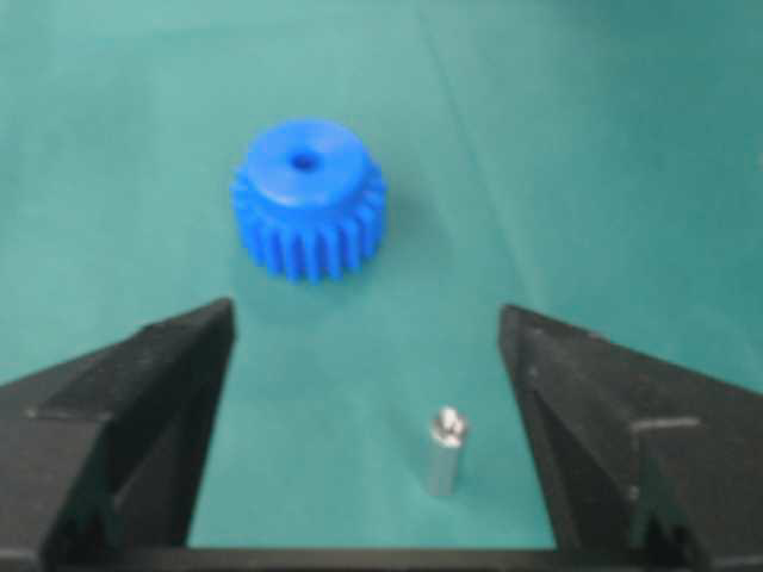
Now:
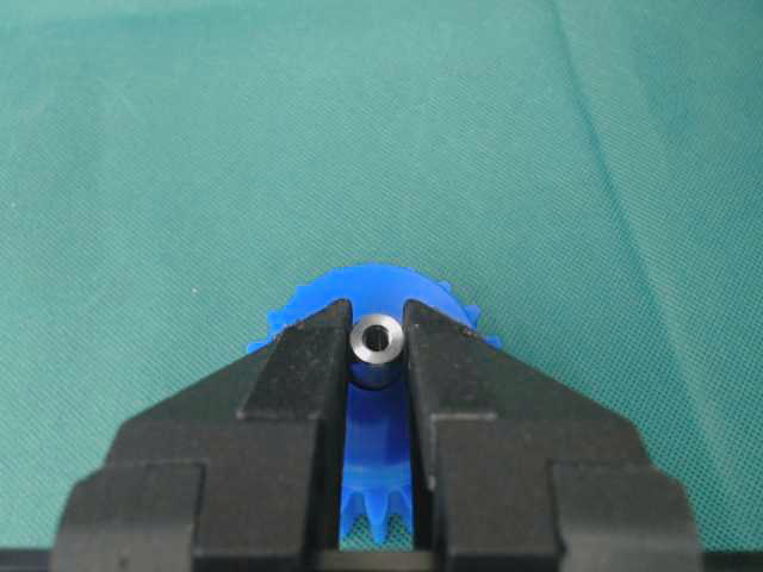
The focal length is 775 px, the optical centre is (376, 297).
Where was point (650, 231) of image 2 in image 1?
[479, 131]
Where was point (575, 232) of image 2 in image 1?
[434, 133]
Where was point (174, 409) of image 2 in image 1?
on the gripper
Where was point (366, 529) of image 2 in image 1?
[306, 278]
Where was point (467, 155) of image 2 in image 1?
[369, 96]
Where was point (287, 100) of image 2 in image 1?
[258, 70]
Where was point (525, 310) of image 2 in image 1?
[402, 172]
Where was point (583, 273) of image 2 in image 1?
[438, 153]
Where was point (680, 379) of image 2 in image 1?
[493, 202]
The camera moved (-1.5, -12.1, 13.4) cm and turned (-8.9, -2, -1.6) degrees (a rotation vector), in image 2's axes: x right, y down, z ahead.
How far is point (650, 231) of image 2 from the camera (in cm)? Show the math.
In image 1: (479, 131)
Lens distortion: small
With the camera's turn undone = (479, 131) rotated by (8.9, 2, 1.6) degrees = (519, 2)
Disparity in y = 2 − 231 = -229 px
Pixels from centre = 2 − 297 = -295 px
Depth = (focal length × move down − pixels from centre × move ahead) ÷ disparity = (775 × (-12.1) − (-295) × 13.4) ÷ (-229) = (-9377.5 − (-3953)) ÷ (-229) = -5424.5 ÷ (-229) = 23.7 cm
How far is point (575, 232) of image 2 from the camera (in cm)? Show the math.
In image 1: (434, 133)
Lens distortion: small
With the camera's turn undone = (434, 133) rotated by (8.9, 2, 1.6) degrees = (471, 3)
Disparity in y = 3 − 232 = -229 px
Pixels from centre = 3 − 297 = -294 px
Depth = (focal length × move down − pixels from centre × move ahead) ÷ disparity = (775 × (-12.1) − (-294) × 13.4) ÷ (-229) = (-9377.5 − (-3939.6)) ÷ (-229) = -5437.9 ÷ (-229) = 23.7 cm
